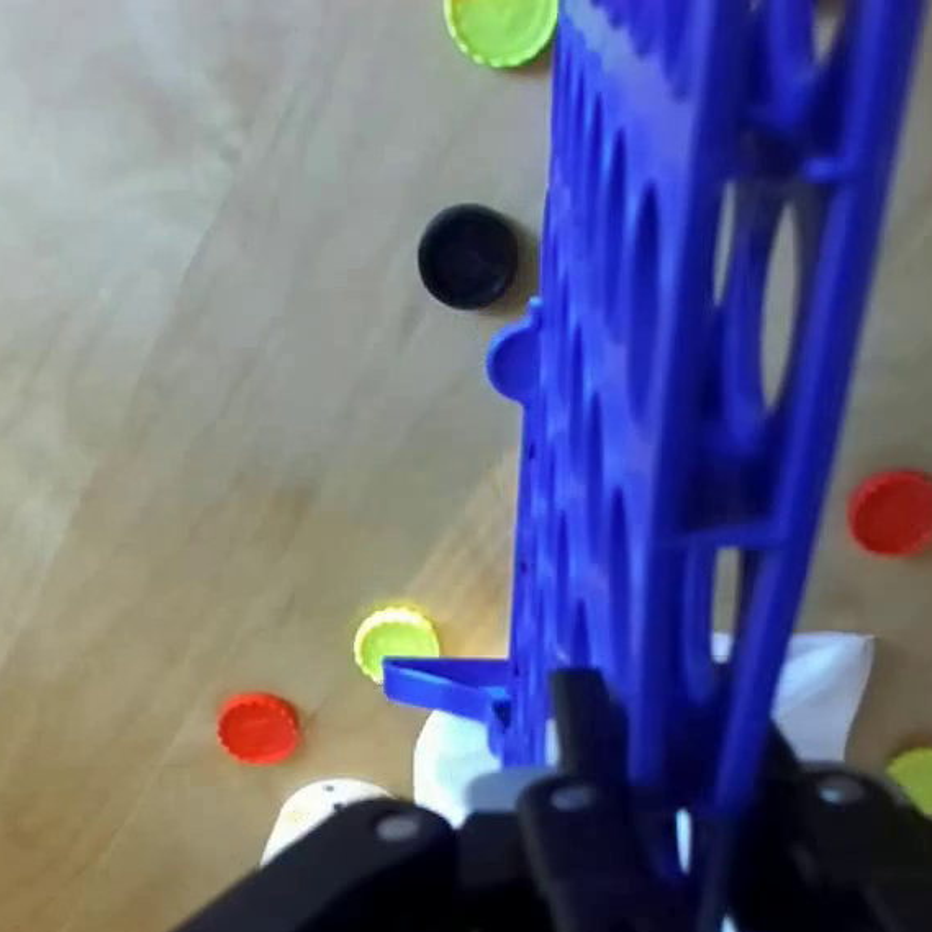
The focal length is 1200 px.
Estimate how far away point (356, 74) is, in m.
0.352
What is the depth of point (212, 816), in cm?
49.8
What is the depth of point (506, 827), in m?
0.129
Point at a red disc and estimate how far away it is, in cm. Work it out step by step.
Pixel: (895, 505)
Edge pixels: (896, 470), (896, 556)
Size in the image = 556 - 470 = 86 px
True size ≈ 3.1 cm
Distance = focal length × true size / size in the image = 1200 × 3.1 / 86 = 43.3 cm
